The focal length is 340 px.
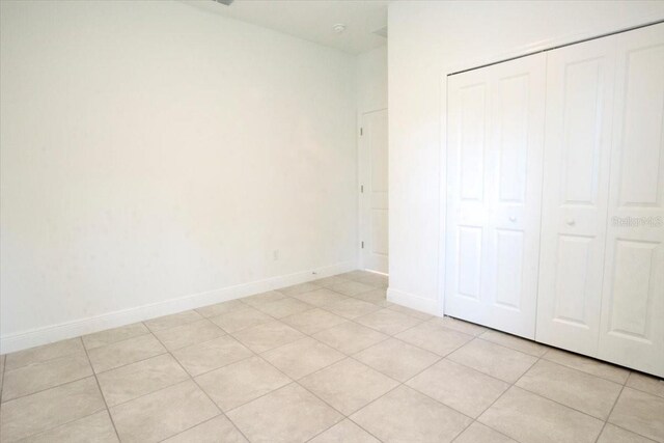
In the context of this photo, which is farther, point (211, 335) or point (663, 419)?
point (211, 335)

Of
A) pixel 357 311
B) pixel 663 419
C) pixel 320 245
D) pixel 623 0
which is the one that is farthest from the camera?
pixel 320 245

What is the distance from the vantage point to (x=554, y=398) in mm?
2021

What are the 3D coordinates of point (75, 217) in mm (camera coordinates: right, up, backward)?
(-2191, 35, -2908)

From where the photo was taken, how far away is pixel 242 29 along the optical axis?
3742mm

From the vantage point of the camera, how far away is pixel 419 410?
6.35 feet

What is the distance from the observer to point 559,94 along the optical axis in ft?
8.05

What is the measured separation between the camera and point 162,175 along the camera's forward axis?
10.9 feet

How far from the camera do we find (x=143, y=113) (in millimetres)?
3188

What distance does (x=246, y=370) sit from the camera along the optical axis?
239 centimetres

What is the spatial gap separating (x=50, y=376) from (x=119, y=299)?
0.88 m

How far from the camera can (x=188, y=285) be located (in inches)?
140

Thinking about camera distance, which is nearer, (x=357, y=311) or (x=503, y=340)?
(x=503, y=340)

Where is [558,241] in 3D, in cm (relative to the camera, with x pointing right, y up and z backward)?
(169, -15, -254)

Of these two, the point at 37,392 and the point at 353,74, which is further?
the point at 353,74

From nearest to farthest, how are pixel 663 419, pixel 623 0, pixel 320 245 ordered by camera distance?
pixel 663 419 < pixel 623 0 < pixel 320 245

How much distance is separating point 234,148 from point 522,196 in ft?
9.42

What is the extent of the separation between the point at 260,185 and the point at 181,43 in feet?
5.32

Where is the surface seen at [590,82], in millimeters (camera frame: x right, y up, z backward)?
(1760, 945, -2318)

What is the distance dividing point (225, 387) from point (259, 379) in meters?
0.22

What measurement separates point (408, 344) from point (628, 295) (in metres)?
1.52

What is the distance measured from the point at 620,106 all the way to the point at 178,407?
11.0ft

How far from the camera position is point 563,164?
2.47 meters
